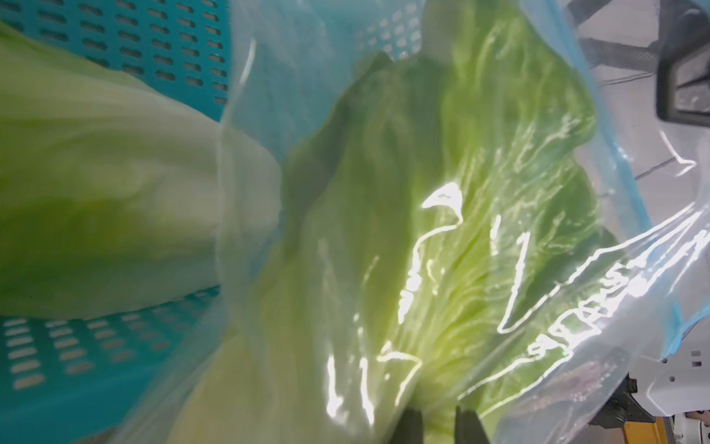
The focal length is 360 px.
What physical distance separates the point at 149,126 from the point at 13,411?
92 millimetres

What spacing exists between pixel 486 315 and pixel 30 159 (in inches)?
5.75

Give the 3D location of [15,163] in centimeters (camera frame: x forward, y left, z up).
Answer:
(13.2, 10.0, 1.7)

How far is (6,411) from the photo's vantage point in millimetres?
116

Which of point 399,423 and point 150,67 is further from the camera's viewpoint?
point 150,67

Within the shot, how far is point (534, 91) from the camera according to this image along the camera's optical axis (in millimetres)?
73

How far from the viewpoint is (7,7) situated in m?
0.209

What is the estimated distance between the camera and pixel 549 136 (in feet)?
0.244

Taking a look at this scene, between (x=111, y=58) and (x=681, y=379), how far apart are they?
51.3 centimetres

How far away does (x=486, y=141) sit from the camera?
0.242 feet

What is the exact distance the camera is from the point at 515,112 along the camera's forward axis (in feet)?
0.239

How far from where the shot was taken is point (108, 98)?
15.2 centimetres

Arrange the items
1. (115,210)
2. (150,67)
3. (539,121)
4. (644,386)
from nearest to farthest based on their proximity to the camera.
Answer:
(539,121) < (115,210) < (150,67) < (644,386)

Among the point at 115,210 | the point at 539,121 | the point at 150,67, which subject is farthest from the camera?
the point at 150,67

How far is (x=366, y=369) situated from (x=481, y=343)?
2.9 centimetres

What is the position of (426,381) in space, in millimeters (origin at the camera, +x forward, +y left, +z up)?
(88, -18, -37)

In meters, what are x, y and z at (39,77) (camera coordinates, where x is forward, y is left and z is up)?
(0.141, 0.100, 0.045)

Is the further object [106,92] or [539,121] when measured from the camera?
[106,92]

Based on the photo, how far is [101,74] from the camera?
15.7 cm

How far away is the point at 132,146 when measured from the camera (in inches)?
6.04

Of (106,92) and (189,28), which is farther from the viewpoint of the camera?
(189,28)

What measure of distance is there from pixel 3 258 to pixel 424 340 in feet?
0.427
